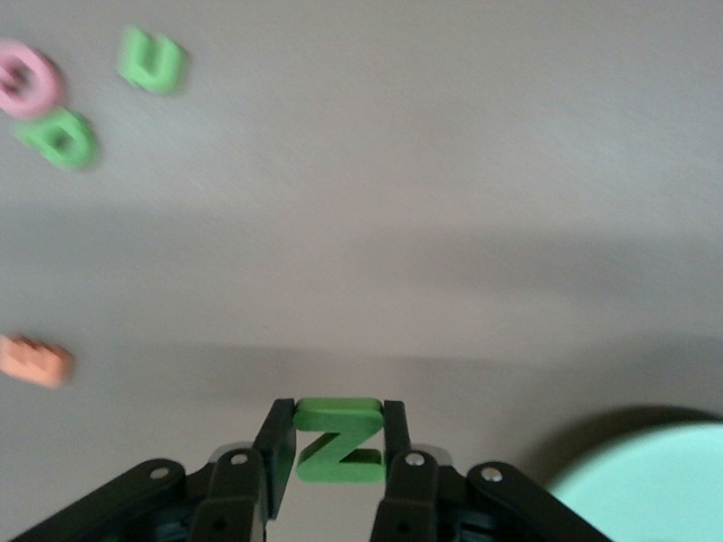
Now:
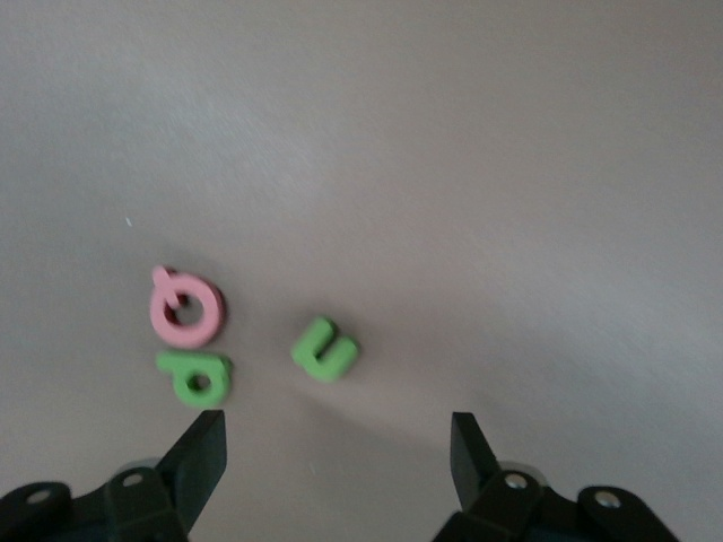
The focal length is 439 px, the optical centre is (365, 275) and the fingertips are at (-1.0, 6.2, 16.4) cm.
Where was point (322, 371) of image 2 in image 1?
[156, 82]
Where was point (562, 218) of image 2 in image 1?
out of view
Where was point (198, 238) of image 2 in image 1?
out of view
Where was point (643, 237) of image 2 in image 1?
out of view
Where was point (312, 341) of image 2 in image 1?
[135, 54]
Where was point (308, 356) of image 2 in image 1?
[139, 71]
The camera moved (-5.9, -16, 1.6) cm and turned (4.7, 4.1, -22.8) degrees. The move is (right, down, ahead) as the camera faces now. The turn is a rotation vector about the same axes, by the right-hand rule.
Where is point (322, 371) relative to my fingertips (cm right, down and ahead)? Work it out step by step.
Match in image 1: (156, 82)
Lens distortion: small
Corrected for the turn = (156, 82) rotated by (-4.7, -4.1, 22.8) degrees = (211, 47)
Shift in y = 47 - 371 = -324 px
Pixels from centre = 47 - 275 = -228 px
Depth = (focal length * move down - pixels from centre * move ahead) / shift = (439 * (-16) - (-228) * 1.6) / (-324) = (-7024 - (-364.8)) / (-324) = -6659.2 / (-324) = 20.6 cm
Right of the camera = (x - centre x) * depth / focal length = (322 - 365) * 20.6 / 439 = -2.0 cm
Down from the camera = (y - centre y) * depth / focal length = (371 - 275) * 20.6 / 439 = 4.5 cm
Offset = (right, down, depth) - fingertips = (-2.0, 4.5, 20.6) - (-1.0, 6.2, 16.4) = (-1.0, -1.7, 4.2) cm
Between the fingers? no
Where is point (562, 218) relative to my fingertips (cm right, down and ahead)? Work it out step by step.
Match in image 1: out of view, so can't triangulate
Depth by eye ≈ 20.1 cm
Right of the camera = (x - centre x) * depth / focal length = (562 - 365) * 20.1 / 439 = 9.0 cm
Down from the camera = (y - centre y) * depth / focal length = (218 - 275) * 20.1 / 439 = -2.6 cm
Offset = (right, down, depth) - fingertips = (9.0, -2.6, 20.1) - (-1.0, 6.2, 16.4) = (10.0, -8.8, 3.7) cm
Between the fingers? no
